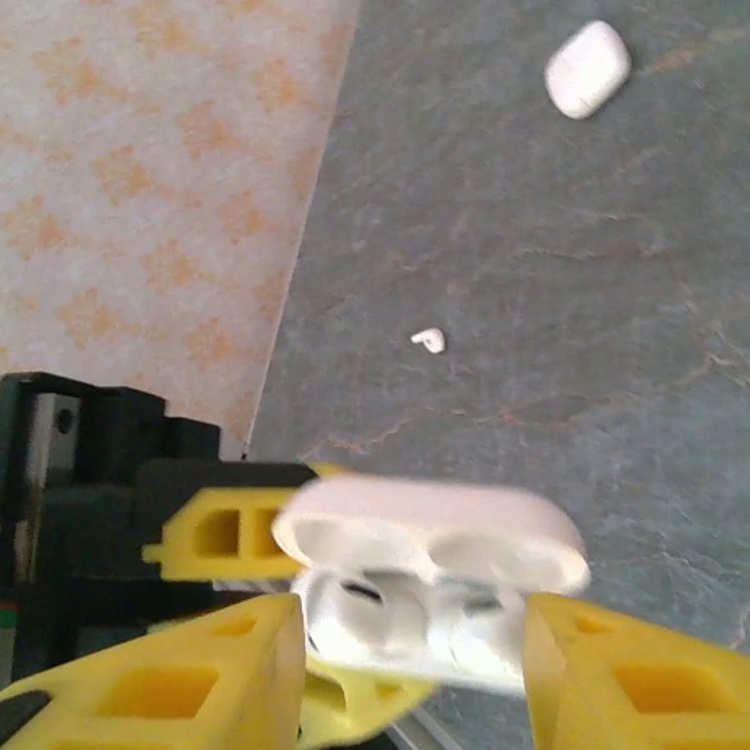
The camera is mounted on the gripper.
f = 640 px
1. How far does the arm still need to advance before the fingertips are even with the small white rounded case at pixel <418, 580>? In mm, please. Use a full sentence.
The small white rounded case at pixel <418, 580> lies ahead of the gripper tips, along the gripper axis, by 28mm.
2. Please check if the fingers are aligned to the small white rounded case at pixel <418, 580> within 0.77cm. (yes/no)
no
